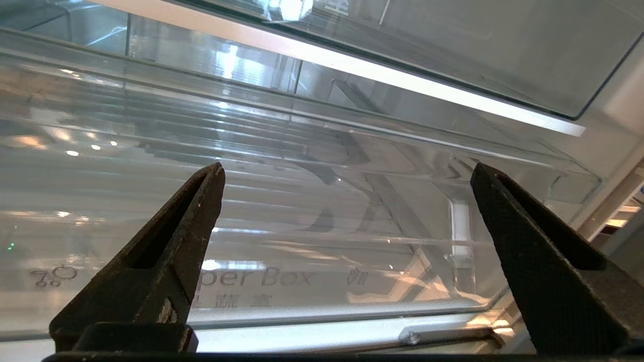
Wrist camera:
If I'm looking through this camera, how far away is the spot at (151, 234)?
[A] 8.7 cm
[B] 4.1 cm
[A] 8.7 cm

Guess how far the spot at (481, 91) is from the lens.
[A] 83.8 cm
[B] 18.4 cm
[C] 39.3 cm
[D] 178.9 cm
[B] 18.4 cm

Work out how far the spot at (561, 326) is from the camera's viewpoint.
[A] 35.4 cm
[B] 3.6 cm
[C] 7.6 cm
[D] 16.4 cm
[C] 7.6 cm

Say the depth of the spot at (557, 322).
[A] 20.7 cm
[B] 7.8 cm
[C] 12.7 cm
[B] 7.8 cm

